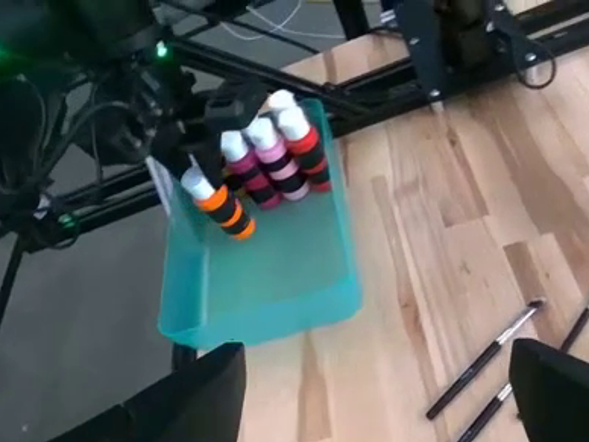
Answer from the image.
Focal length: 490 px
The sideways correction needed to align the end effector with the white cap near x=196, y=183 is 148 mm left.
